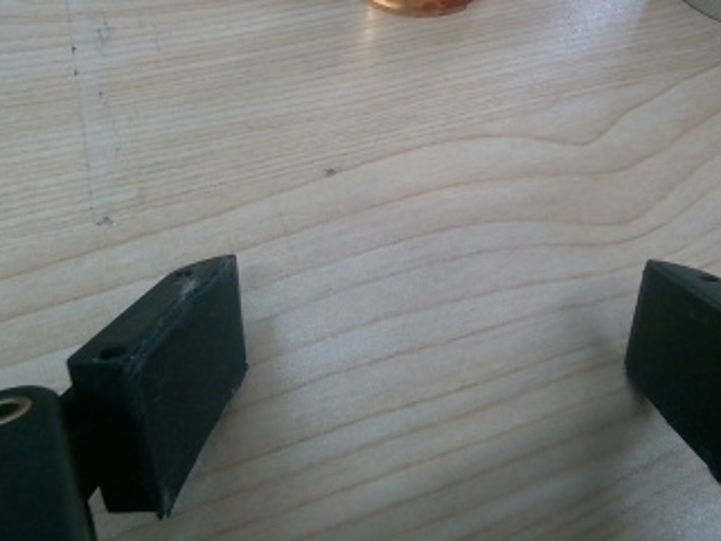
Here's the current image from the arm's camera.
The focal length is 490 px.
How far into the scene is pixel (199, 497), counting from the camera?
Around 9.2 cm

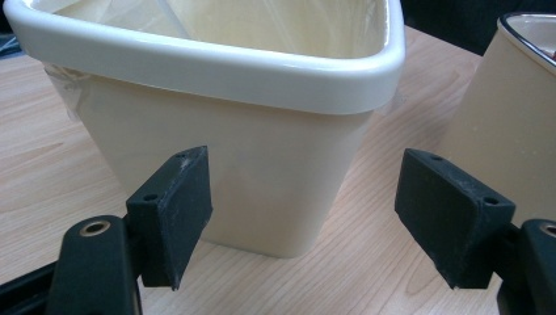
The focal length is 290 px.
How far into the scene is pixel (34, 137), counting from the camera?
Around 25.9 cm

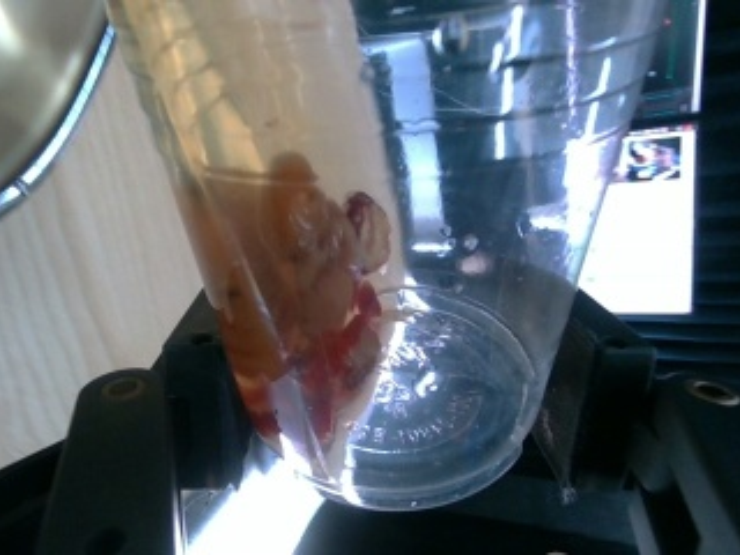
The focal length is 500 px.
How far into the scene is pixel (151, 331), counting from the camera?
Around 28.7 cm

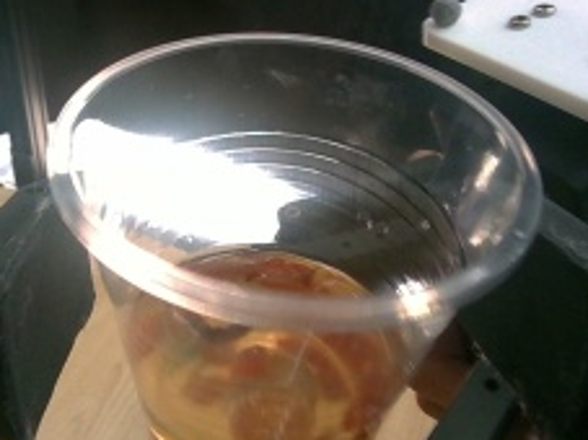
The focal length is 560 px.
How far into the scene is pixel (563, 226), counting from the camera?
Around 8.6 cm

